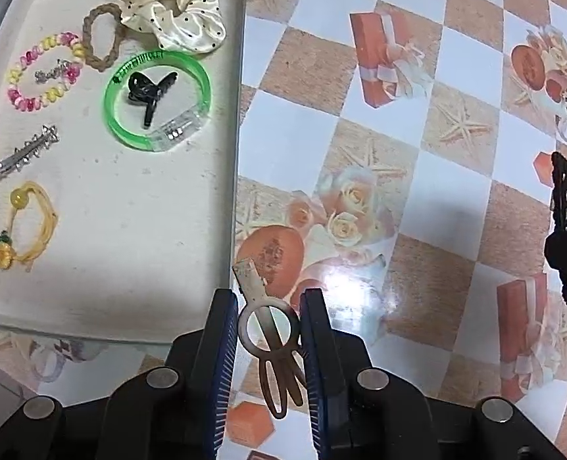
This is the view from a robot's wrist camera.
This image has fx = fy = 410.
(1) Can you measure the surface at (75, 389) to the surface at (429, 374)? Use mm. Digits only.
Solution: 237
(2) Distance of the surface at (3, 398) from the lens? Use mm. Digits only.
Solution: 720
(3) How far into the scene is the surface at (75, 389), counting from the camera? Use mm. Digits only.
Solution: 233
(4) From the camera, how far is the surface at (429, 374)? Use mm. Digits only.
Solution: 252
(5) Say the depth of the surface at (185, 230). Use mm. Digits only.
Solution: 258
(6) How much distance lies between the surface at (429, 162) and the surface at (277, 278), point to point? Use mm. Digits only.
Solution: 139
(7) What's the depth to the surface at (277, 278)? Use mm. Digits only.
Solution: 260
